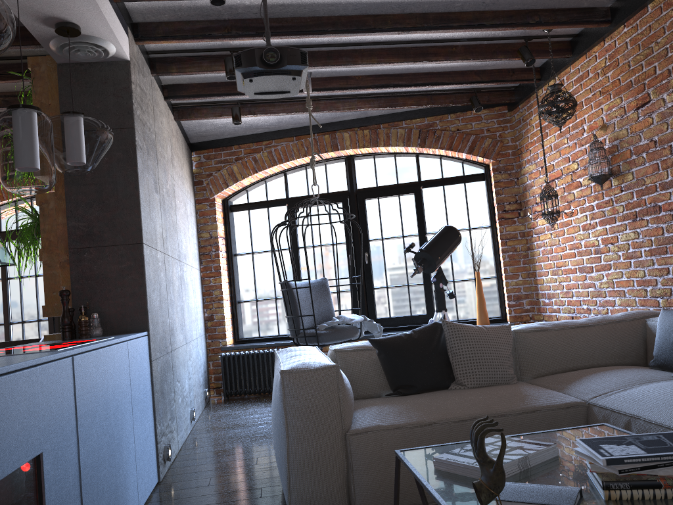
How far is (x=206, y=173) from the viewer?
6.29 m

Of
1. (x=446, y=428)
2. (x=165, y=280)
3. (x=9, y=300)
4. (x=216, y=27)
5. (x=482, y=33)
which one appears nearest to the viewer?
(x=446, y=428)

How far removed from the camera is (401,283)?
4353 cm

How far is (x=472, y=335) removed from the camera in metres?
3.12

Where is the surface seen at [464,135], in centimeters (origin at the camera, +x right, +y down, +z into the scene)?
(127, -120, 578)

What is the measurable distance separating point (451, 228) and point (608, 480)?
151 inches

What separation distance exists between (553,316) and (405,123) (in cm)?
236

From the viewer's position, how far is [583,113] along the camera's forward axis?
4475 millimetres

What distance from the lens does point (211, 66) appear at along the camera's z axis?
4140 mm

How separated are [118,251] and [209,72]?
1580mm

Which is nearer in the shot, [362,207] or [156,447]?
[156,447]

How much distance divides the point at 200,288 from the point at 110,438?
3.68m

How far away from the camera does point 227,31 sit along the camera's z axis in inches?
144

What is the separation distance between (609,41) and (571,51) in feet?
1.34

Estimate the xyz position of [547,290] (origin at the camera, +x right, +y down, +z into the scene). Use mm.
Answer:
(1918, 310, 5308)

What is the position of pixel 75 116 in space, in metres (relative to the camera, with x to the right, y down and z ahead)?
(-1.24, -0.66, 2.76)

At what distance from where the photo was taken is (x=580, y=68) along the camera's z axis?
4470mm

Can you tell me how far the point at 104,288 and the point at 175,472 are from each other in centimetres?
115

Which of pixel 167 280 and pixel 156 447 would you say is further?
pixel 167 280

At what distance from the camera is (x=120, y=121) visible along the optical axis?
11.0 feet

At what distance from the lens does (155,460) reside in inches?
126

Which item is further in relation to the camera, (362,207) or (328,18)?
(362,207)

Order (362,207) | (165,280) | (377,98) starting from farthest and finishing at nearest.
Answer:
1. (362,207)
2. (377,98)
3. (165,280)
